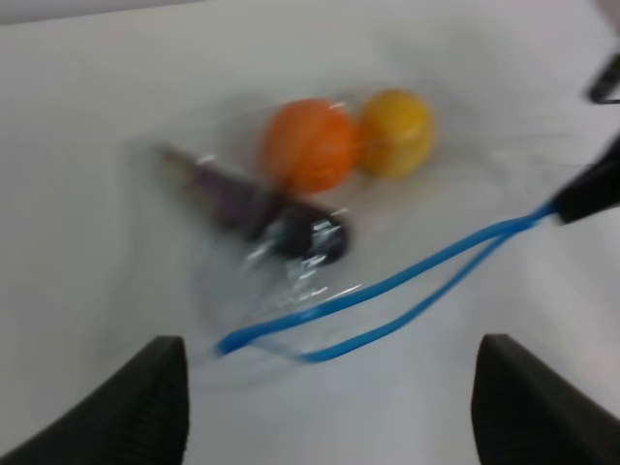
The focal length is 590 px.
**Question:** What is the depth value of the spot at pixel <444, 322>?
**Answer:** Roughly 0.488 m from the viewpoint.

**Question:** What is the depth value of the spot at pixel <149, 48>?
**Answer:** Roughly 0.535 m from the viewpoint.

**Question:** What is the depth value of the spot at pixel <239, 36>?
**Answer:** Roughly 0.585 m from the viewpoint.

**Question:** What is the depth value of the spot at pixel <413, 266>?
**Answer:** Roughly 0.502 m from the viewpoint.

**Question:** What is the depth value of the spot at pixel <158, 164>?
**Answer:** Roughly 0.480 m from the viewpoint.

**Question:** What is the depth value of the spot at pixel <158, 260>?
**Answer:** Roughly 0.440 m from the viewpoint.

